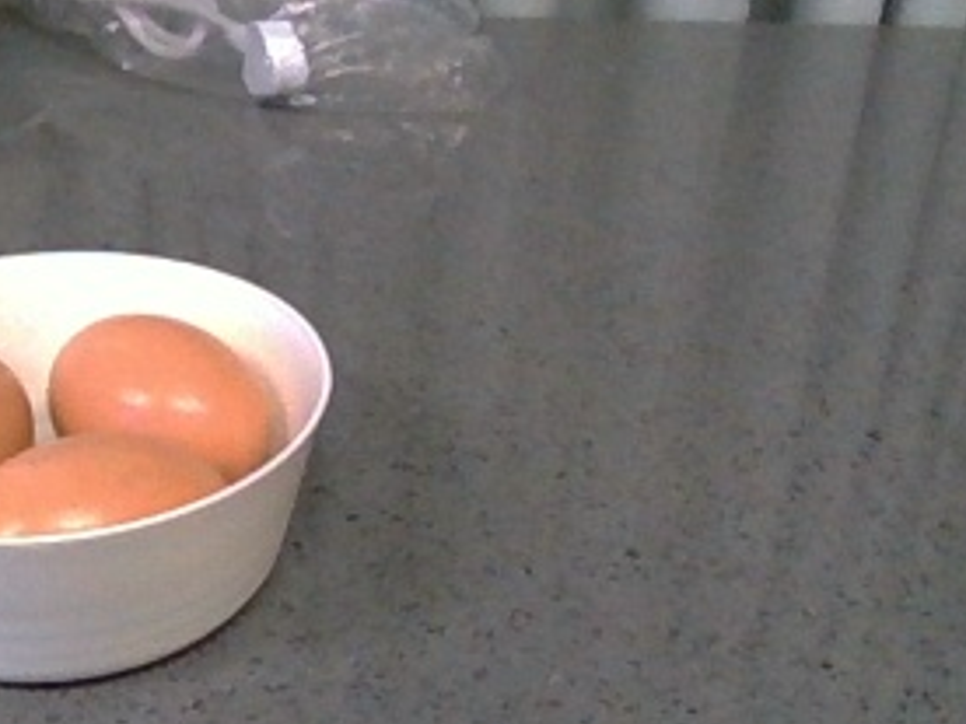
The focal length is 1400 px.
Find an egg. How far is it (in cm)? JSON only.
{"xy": [134, 372], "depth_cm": 30.6}
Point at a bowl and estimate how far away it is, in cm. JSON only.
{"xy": [64, 606], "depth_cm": 25.5}
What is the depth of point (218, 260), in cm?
46.1
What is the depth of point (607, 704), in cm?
27.8
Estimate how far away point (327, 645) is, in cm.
29.2
